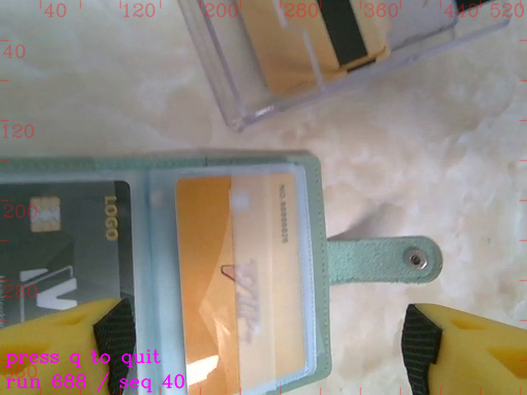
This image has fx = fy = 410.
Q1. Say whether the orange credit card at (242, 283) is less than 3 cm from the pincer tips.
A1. no

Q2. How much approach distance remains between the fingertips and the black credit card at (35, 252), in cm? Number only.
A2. 3.5

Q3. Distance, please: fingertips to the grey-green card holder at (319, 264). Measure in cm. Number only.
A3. 9.9

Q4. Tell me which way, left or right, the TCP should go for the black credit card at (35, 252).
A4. left

